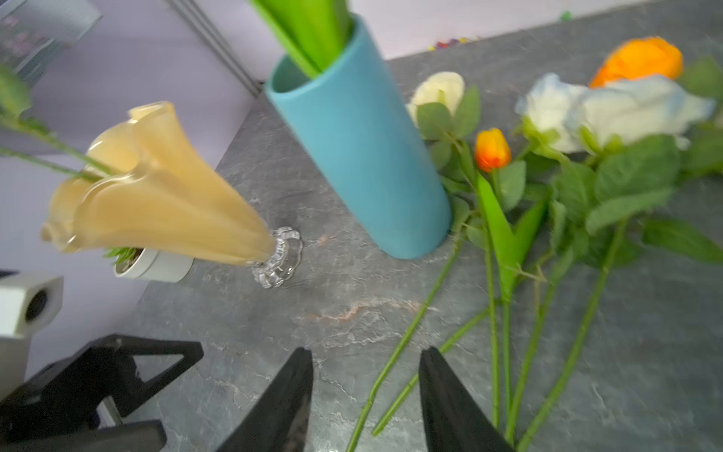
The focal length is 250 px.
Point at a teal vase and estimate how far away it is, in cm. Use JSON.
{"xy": [363, 164], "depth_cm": 17.3}
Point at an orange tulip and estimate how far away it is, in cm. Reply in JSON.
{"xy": [492, 151], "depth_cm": 26.5}
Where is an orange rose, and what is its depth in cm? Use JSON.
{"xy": [637, 58], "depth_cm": 23.5}
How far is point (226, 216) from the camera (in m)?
0.269
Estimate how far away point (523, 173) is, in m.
0.253
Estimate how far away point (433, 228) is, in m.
0.259
